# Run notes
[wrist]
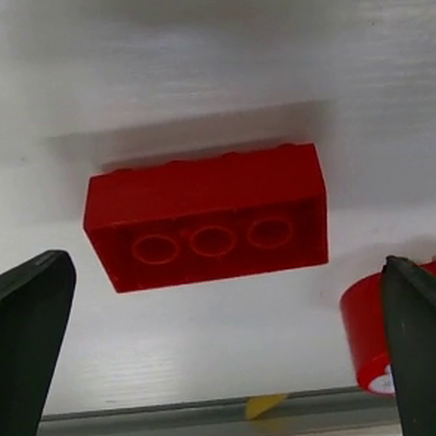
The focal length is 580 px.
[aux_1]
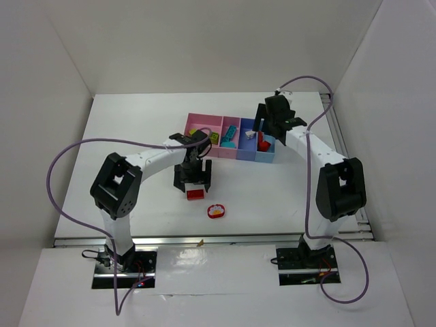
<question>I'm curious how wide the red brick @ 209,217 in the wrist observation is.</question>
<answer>I'd say 37 mm.</answer>
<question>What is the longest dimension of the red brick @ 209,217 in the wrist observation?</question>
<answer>My estimate is 64 mm.</answer>
